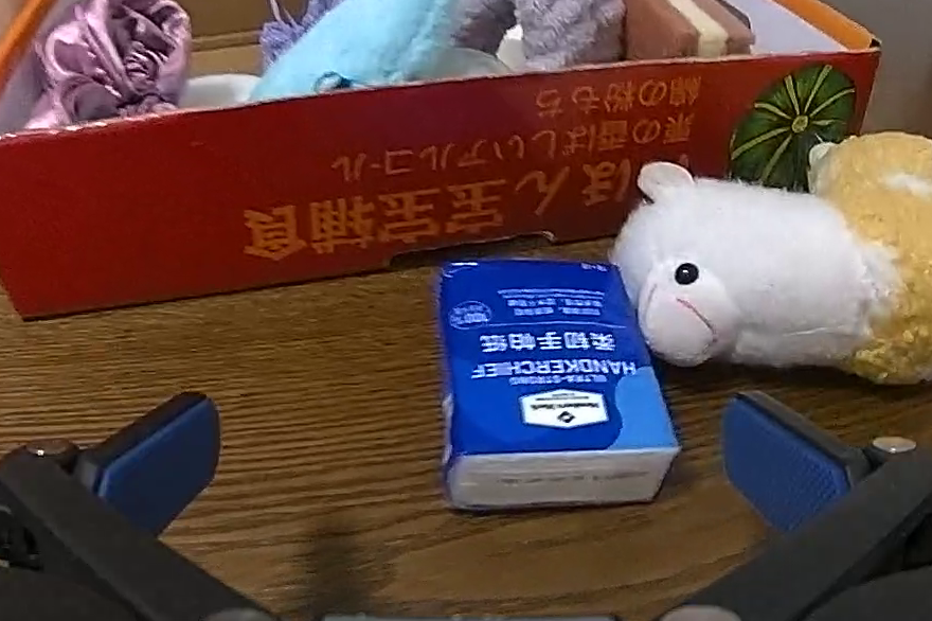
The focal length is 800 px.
If the robot grabbed the light blue plush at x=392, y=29 when it meant to grab the blue tissue pack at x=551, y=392, did it err to the left or right?
Answer: Left.
If the light blue plush and the blue tissue pack got mixed up and traded places, where would the light blue plush sit relative to the blue tissue pack afterward, right or left?
Answer: Right.
If the photo were read like a map with north at the top, which of the blue tissue pack or the light blue plush would be further south?
Answer: The blue tissue pack.
